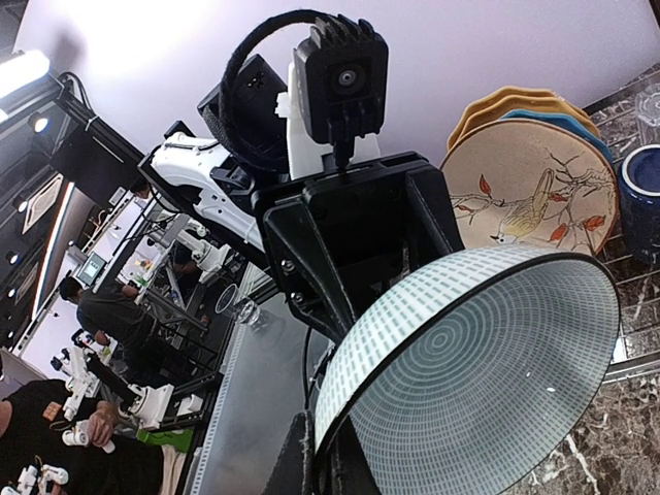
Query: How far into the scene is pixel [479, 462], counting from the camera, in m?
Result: 0.113 metres
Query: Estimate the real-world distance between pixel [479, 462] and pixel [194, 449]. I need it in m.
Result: 0.790 metres
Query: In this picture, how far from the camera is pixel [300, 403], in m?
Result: 0.561 metres
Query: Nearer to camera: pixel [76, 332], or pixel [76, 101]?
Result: pixel [76, 101]
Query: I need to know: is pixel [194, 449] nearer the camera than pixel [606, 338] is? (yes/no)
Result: no
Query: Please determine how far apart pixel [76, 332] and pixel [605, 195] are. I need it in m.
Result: 3.282 metres
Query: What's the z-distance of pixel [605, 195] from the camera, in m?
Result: 0.258 metres
